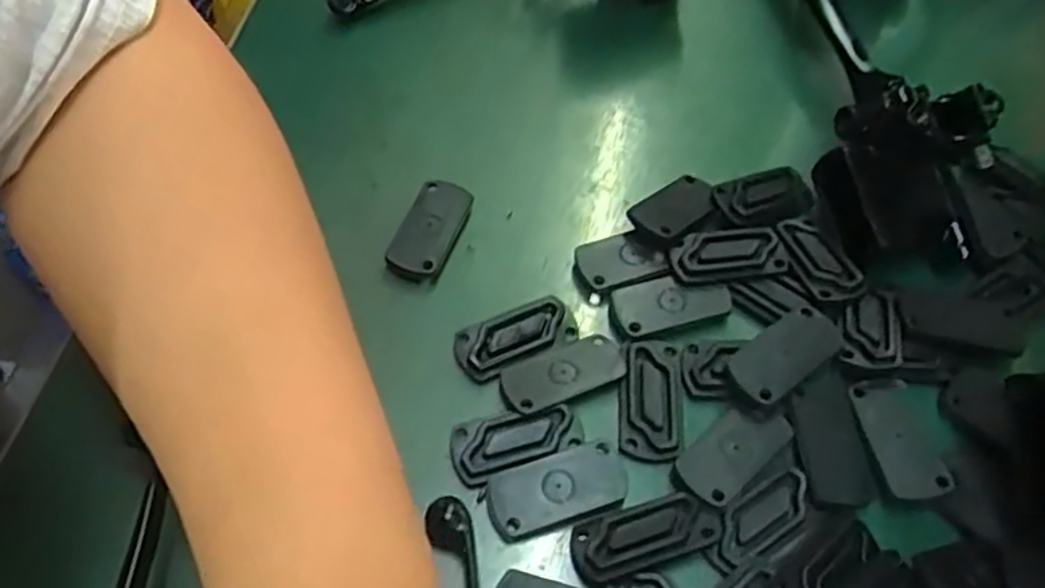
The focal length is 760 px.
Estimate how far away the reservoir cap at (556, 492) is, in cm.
26.4
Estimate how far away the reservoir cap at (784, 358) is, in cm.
28.8
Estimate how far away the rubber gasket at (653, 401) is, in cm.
28.7
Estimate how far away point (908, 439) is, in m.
0.27
